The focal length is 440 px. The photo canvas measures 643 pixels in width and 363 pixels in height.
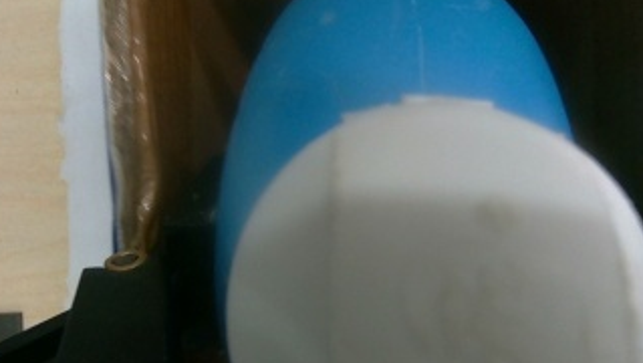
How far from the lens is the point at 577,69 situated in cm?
10.0

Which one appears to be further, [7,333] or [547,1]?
[7,333]

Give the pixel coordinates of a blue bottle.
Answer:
(400, 51)

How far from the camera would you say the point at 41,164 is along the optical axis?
275 mm

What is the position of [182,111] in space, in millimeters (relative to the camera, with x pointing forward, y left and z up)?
(88, 28, 14)

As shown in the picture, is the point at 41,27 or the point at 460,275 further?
the point at 41,27

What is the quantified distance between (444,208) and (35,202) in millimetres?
292

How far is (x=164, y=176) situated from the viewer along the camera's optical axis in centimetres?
7.8

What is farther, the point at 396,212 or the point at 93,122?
the point at 93,122

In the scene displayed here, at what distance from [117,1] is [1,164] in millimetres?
264

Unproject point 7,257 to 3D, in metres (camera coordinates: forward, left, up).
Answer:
(0.280, 0.197, -0.047)

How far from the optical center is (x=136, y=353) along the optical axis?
2.44 inches

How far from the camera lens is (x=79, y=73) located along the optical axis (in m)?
0.253

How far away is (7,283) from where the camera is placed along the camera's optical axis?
28.1 cm

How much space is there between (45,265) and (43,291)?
0.054 ft

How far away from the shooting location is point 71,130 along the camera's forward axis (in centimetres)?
25.4

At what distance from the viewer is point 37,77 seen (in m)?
0.272

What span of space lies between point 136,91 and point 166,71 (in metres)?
0.012

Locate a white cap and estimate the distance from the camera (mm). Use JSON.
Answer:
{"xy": [446, 263], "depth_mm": 59}
